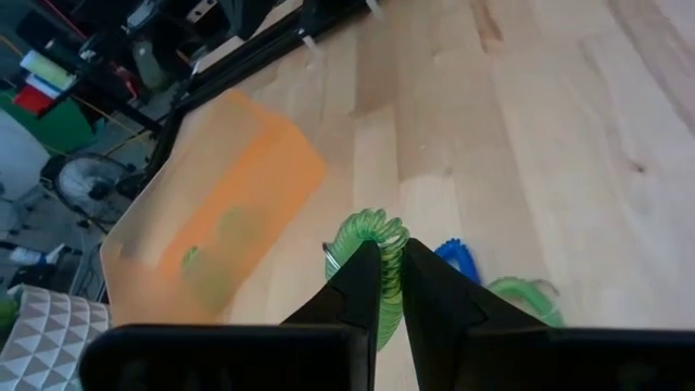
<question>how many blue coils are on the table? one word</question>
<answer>One</answer>
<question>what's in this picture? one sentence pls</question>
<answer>A black gripper holds a green plastic coil over a light wooden table, with a blue coil and another green coil lying nearby, a translucent orange item to the left, and a cluttered area with a fan beyond the table edge.</answer>
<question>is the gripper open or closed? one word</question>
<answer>Closed</answer>
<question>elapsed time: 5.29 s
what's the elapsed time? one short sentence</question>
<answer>The elapsed time is 5.29 s.</answer>
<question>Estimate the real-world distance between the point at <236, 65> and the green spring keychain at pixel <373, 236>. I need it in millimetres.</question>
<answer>570 mm.</answer>
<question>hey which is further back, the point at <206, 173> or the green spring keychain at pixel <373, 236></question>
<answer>The point at <206, 173>.</answer>
